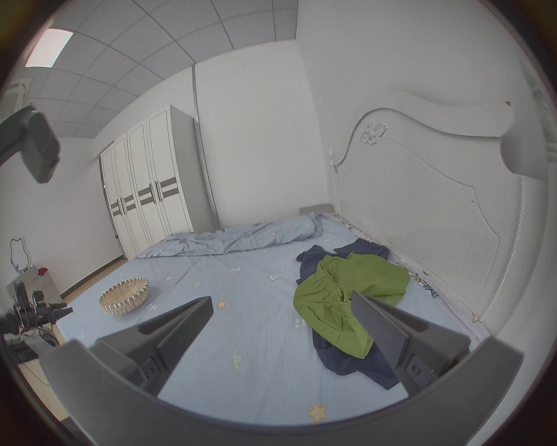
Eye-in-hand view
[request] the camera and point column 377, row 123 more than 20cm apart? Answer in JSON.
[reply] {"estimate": true}
